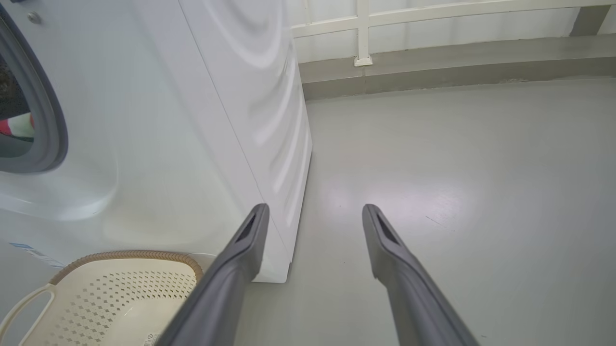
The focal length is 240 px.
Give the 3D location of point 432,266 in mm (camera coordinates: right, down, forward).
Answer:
(217, 165, 407)

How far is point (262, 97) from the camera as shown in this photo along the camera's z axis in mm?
323

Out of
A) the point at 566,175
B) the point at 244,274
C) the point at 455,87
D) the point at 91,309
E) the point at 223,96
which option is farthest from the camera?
the point at 455,87

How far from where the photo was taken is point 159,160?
0.728ft

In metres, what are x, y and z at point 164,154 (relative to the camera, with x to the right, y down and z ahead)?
(-0.130, -0.016, 0.215)

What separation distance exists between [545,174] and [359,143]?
0.42 meters

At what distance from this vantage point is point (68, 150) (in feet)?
0.84

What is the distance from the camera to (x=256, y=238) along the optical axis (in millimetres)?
83

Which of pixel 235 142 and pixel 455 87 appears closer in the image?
pixel 235 142

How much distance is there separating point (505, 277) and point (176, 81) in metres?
0.52

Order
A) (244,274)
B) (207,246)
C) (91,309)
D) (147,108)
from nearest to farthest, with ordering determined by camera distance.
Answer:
(244,274), (147,108), (207,246), (91,309)

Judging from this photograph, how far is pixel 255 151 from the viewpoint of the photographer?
29.9 cm

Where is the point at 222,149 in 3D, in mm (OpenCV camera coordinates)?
(-81, -21, 224)

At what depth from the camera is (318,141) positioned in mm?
737

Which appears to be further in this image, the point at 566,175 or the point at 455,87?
the point at 455,87

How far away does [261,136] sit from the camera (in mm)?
316

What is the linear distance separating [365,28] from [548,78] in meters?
0.65

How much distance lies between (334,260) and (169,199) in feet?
1.01

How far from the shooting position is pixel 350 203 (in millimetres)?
542

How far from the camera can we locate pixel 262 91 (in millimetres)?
323

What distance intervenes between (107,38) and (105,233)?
1.043 ft

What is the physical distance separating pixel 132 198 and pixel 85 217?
12.1 centimetres

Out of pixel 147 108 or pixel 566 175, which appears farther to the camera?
pixel 566 175
